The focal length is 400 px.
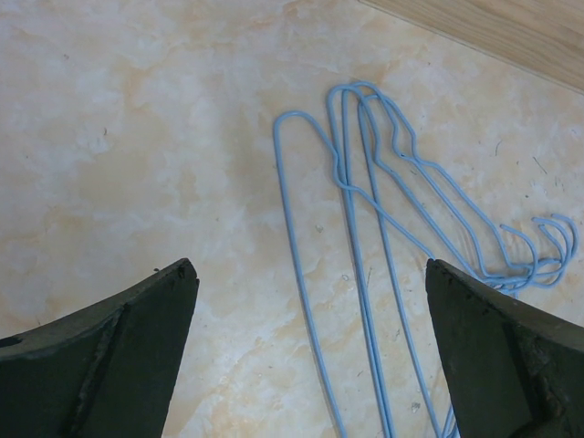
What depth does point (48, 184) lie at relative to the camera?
0.280 m

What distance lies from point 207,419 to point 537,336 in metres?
0.272

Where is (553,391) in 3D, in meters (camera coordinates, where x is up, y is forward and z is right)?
(-0.031, 0.069, 0.048)

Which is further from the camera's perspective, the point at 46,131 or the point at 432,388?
the point at 432,388

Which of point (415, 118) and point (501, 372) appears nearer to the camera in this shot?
point (501, 372)

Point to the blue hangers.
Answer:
(378, 204)

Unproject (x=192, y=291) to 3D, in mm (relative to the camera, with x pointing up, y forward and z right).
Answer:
(-27, 147, -36)

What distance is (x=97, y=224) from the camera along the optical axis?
11.24 inches

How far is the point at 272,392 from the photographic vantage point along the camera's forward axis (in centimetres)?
30.5

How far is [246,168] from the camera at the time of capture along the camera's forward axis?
1.039 ft

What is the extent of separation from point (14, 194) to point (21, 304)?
7.4 cm

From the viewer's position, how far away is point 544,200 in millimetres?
392

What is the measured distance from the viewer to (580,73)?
38.9cm

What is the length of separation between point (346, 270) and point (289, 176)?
91mm

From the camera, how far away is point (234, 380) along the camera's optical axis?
0.981ft

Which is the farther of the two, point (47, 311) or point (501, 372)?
point (47, 311)

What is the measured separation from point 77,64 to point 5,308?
0.581ft

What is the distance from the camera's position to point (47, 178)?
0.281m
